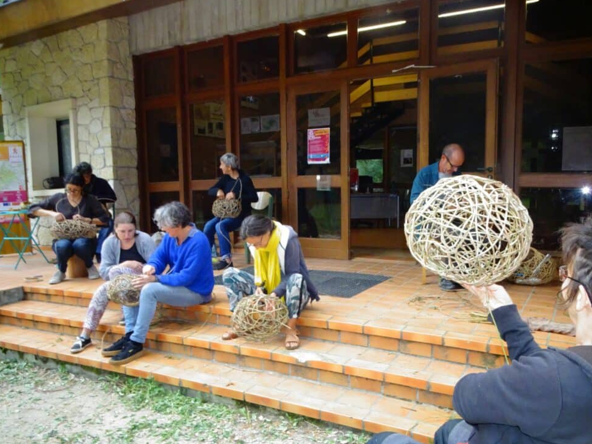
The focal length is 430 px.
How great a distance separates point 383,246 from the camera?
21.8ft

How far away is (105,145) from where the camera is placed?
6426mm

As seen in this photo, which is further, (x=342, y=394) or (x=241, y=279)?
(x=241, y=279)

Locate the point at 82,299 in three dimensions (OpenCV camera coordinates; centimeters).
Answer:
(-218, 79, 446)

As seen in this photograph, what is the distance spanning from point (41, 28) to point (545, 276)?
719 cm

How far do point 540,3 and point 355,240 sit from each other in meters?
4.15

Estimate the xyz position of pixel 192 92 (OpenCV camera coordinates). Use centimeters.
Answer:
(-152, -191, 637)

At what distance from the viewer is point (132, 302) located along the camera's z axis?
345 centimetres

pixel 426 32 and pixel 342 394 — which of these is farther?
pixel 426 32

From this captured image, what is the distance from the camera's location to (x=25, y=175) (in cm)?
697

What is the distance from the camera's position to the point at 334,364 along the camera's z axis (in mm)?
2826

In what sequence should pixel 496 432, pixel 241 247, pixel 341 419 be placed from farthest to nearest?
pixel 241 247, pixel 341 419, pixel 496 432

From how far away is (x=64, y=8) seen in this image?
5.69 m

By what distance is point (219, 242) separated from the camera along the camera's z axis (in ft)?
16.6

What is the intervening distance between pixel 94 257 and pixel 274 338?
3183 millimetres

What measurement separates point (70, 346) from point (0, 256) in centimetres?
380

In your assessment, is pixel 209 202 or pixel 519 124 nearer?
pixel 519 124

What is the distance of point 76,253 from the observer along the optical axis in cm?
495

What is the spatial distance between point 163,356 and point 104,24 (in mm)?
5107

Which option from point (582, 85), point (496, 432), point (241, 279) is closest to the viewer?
point (496, 432)

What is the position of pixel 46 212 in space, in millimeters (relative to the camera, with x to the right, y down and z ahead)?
(-2821, -112, 4951)

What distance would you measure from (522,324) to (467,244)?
1.12 ft

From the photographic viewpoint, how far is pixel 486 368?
8.59 ft
